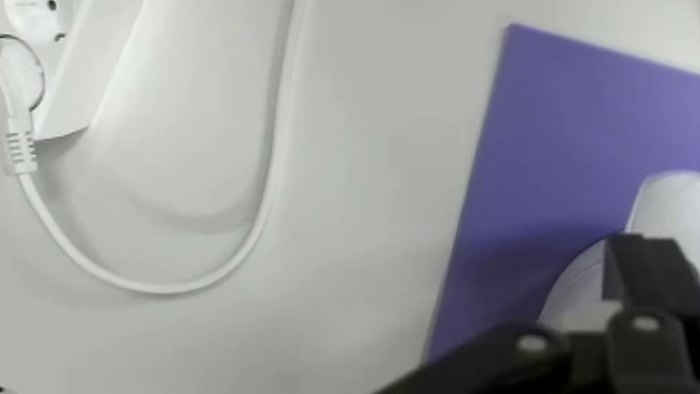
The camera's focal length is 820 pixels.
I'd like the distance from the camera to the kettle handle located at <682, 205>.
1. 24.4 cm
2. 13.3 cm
1.
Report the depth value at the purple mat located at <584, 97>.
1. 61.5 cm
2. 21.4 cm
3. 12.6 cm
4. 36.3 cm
4.
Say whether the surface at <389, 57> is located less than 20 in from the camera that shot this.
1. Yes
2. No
1.
